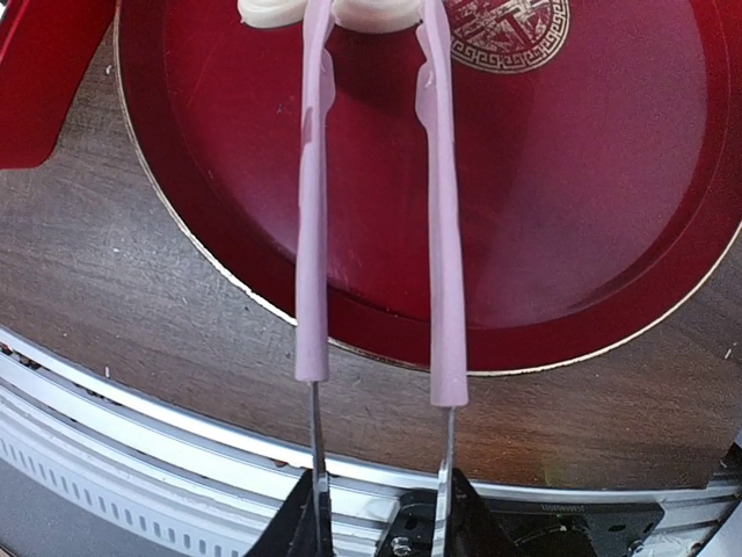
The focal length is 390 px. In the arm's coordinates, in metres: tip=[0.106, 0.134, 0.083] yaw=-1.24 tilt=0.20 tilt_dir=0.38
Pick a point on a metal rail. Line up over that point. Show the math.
Metal rail: at (138, 418)
Going straight down, the gripper lands at: (383, 362)
Error right in the image ≈ -0.135 m
Error up in the image ≈ -0.038 m
Image right, in the arm's axes = (cos(yaw), sin(yaw)) = (cos(-1.24), sin(-1.24)) = (0.325, -0.946)
Image up, in the arm's axes = (-sin(yaw), cos(yaw)) = (0.946, 0.325)
Move = error right × image right + error up × image up = -0.135 × (0.325, -0.946) + (-0.038) × (0.946, 0.325) = (-0.080, 0.115) m
Target = tip + move = (0.106, 0.134) + (-0.080, 0.115) = (0.026, 0.249) m
Length of the move = √((-0.080)² + 0.115²) = 0.140 m
Already lined up (within 0.02 m)? 0.140 ≥ 0.02, so no
